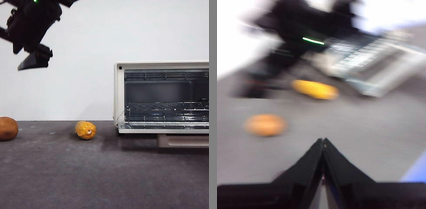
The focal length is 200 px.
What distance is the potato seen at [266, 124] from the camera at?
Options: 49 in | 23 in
23 in
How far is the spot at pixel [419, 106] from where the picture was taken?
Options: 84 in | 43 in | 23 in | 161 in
23 in
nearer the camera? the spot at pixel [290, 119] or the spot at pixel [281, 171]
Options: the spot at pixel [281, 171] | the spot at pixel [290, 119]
the spot at pixel [281, 171]
